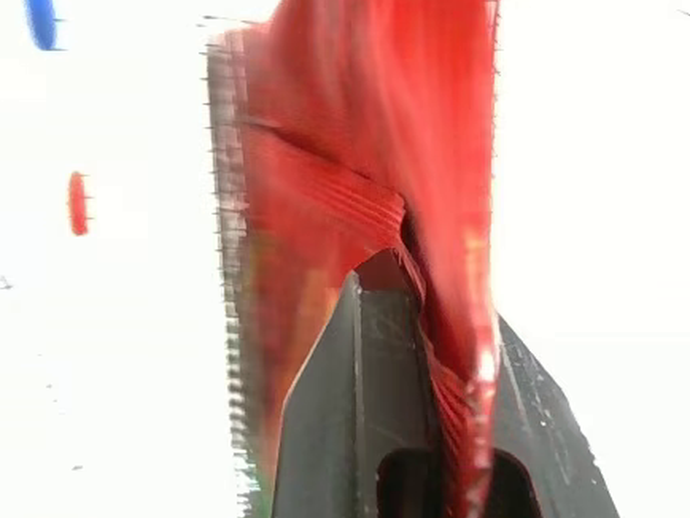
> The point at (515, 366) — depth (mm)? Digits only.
72
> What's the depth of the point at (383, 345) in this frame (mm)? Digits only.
71
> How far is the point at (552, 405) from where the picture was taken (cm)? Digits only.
7.1
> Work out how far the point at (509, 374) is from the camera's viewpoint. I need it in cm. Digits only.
7.0
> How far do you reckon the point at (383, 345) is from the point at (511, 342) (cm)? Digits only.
1.5
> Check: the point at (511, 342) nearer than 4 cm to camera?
no
